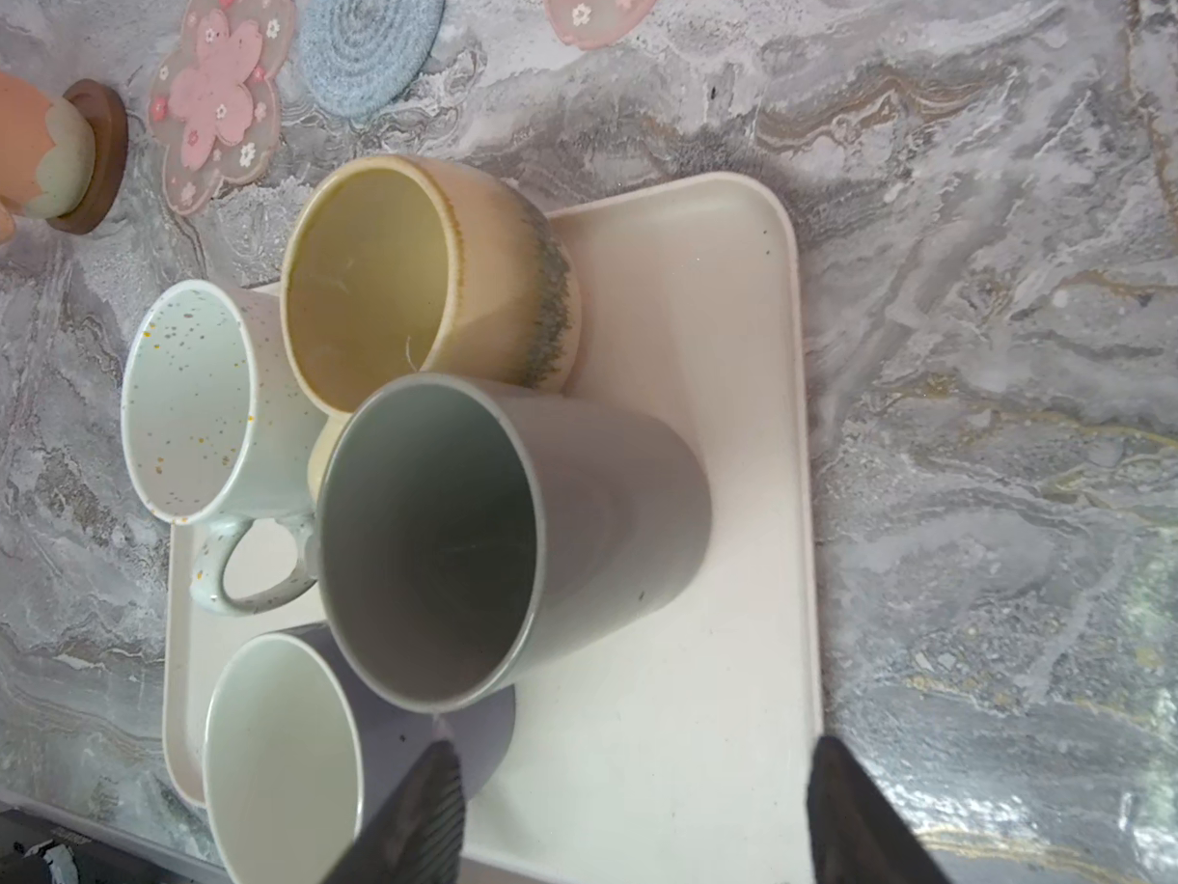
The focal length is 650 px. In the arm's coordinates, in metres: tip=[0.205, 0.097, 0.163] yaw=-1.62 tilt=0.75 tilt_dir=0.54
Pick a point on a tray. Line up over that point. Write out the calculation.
Tray: at (640, 836)
Going straight down, the gripper lands at: (821, 614)
Offset right in the picture ≈ -0.073 m
Offset up in the picture ≈ -0.085 m
Picture right, in the arm's axes = (cos(yaw), sin(yaw)) = (cos(-1.62), sin(-1.62)) = (-0.049, -0.999)
Picture up, in the arm's axes = (-sin(yaw), cos(yaw)) = (0.999, -0.049)
Move = offset right × picture right + offset up × picture up = -0.073 × (-0.049, -0.999) + (-0.085) × (0.999, -0.049) = (-0.081, 0.077) m
Target = tip + move = (0.205, 0.097) + (-0.081, 0.077) = (0.124, 0.174) m
Distance to move = √((-0.081)² + 0.077²) = 0.112 m
Lined up before moving (within 0.02 m)? 0.112 ≥ 0.02, so no
